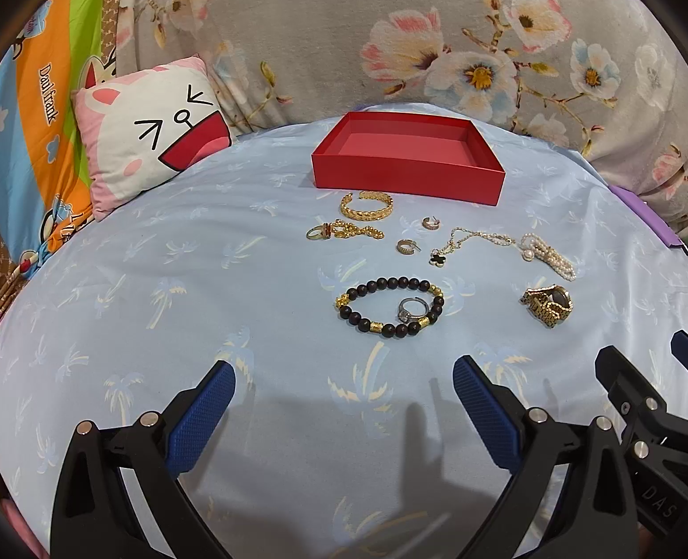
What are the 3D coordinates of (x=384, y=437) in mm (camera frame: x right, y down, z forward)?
(21, 80, 120)

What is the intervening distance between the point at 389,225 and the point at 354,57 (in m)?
0.457

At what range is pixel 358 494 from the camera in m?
0.098

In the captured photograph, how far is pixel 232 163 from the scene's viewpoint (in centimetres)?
45.5

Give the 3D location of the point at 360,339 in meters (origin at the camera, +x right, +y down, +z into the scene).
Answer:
(0.010, 0.037, 0.167)

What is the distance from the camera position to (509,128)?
495mm

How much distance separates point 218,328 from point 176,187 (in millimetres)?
379

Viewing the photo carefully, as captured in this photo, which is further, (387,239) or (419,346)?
(387,239)

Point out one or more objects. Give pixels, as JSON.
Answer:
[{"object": "beaded bracelet", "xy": [389, 306]}]

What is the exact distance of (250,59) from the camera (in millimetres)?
452

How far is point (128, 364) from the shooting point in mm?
148

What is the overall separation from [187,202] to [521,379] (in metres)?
0.439

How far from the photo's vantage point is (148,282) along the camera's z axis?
0.707 feet

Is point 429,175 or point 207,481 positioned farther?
point 429,175

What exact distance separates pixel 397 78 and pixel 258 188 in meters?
0.406

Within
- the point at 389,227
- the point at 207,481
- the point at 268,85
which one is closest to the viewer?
the point at 207,481

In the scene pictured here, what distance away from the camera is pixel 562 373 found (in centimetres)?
13.0

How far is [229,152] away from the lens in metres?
0.474
